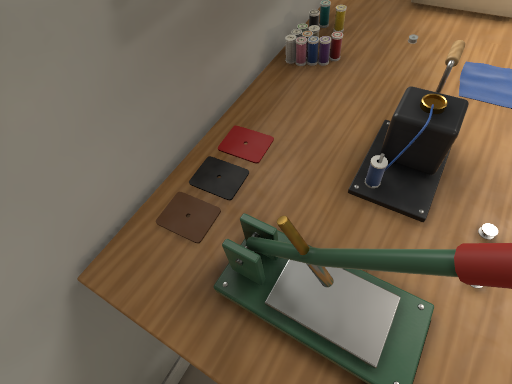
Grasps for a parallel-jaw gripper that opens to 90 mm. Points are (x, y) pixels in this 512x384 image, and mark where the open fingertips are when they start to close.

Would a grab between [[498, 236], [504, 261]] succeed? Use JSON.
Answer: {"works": false, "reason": "finger_hits_object"}

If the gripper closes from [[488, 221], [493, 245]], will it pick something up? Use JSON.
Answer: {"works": true}

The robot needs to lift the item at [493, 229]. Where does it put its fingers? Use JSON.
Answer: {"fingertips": [[471, 232], [501, 232]]}

